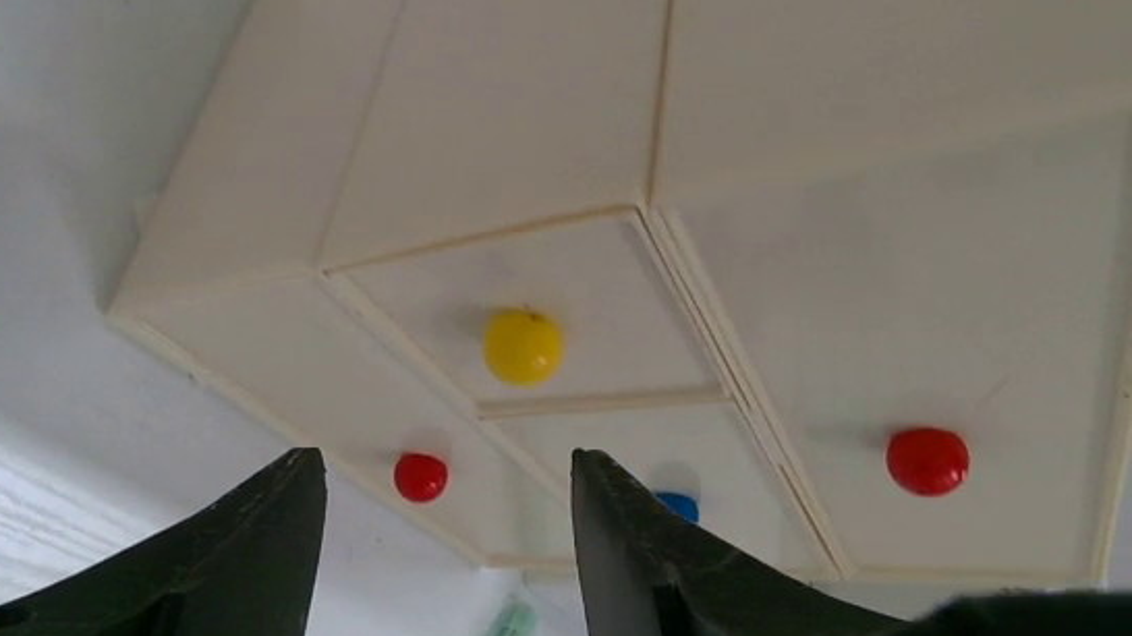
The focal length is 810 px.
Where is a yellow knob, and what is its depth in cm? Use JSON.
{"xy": [525, 342], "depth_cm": 18.9}
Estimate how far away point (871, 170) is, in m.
0.13
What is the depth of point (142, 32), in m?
0.25
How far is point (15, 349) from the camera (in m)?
0.21
